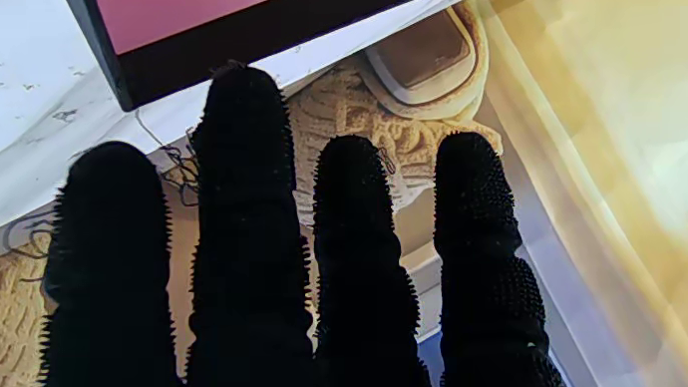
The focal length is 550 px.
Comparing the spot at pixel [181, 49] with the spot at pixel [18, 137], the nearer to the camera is the spot at pixel [181, 49].
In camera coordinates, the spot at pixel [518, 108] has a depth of 54.1 cm.
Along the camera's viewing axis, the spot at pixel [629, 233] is 52.0 cm out.
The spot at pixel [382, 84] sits 55.0 cm from the camera.
